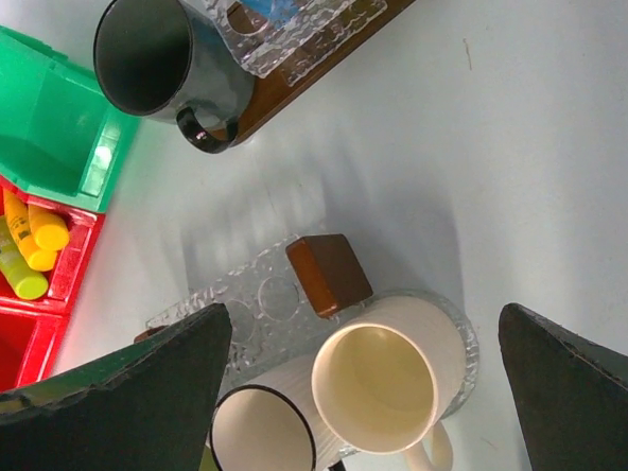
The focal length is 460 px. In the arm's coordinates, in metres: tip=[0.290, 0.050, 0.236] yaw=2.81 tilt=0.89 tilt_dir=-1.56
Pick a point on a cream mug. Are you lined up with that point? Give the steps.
Cream mug: pixel (389, 365)
Where the gripper would land, going straight down: (473, 261)
Gap right in the image ≈ -0.068 m
Gap up in the image ≈ -0.090 m
Image right, in the arm's axes = (cos(yaw), sin(yaw)) = (cos(2.81), sin(2.81)) = (-0.946, 0.326)
Image up, in the arm's axes = (-sin(yaw), cos(yaw)) = (-0.326, -0.946)
Move = gap right * image right + gap up * image up = -0.068 * (-0.946, 0.326) + (-0.090) * (-0.326, -0.946) = (0.094, 0.063) m
New position = tip + move = (0.290, 0.050) + (0.094, 0.063) = (0.384, 0.113) m
Distance to move = sqrt(0.094^2 + 0.063^2) = 0.113 m
Lined up (within 0.02 m)? 0.113 >= 0.02, so no
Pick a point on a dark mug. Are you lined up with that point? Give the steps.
Dark mug: pixel (168, 71)
Where the gripper would land, going straight down: (473, 261)
Gap right in the image ≈ -0.247 m
Gap up in the image ≈ 0.158 m
Image right, in the arm's axes = (cos(yaw), sin(yaw)) = (cos(2.81), sin(2.81)) = (-0.946, 0.326)
Image up, in the arm's axes = (-sin(yaw), cos(yaw)) = (-0.326, -0.946)
Move = gap right * image right + gap up * image up = -0.247 * (-0.946, 0.326) + 0.158 * (-0.326, -0.946) = (0.182, -0.230) m
New position = tip + move = (0.290, 0.050) + (0.182, -0.230) = (0.472, -0.180) m
Distance to move = sqrt(0.182^2 + (-0.230)^2) = 0.293 m
Lined up (within 0.02 m)? 0.293 >= 0.02, so no
